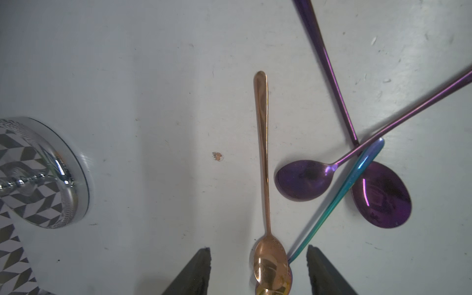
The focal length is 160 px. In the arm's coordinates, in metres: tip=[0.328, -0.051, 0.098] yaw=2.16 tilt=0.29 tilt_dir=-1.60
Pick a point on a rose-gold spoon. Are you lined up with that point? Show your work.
Rose-gold spoon: pixel (263, 153)
Where the gripper would land: (268, 186)
Offset right in the image ≈ -0.006 m
Offset up in the image ≈ 0.033 m
Image right, in the arm's axes = (cos(yaw), sin(yaw)) = (cos(2.16), sin(2.16)) = (-0.556, 0.831)
Image up, in the arm's axes = (-sin(yaw), cos(yaw)) = (-0.831, -0.556)
Move = offset right · image right + offset up · image up = -0.006 · (-0.556, 0.831) + 0.033 · (-0.831, -0.556) = (-0.024, -0.023) m
Goal = tip + move = (0.328, -0.051) + (-0.024, -0.023) = (0.304, -0.074) m
Length of the move = √((-0.024)² + (-0.023)²) = 0.033 m
Lined up (within 0.02 m)? 0.033 ≥ 0.02, so no
